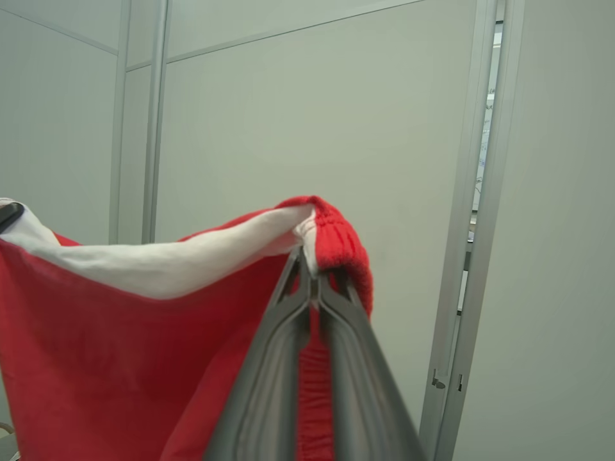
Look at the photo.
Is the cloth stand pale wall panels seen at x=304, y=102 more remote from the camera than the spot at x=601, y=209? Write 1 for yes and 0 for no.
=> 1
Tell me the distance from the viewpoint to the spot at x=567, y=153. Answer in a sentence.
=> The distance from the camera to the spot at x=567, y=153 is 43.6cm.
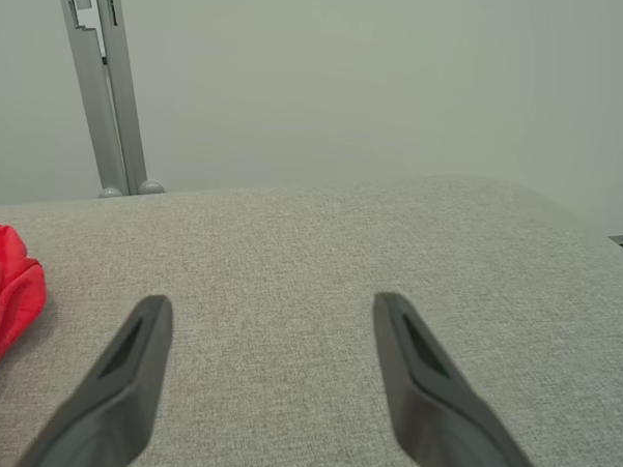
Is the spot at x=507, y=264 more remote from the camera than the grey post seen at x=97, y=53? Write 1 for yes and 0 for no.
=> 0
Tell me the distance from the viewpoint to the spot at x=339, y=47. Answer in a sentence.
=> The distance from the camera to the spot at x=339, y=47 is 66.3cm.
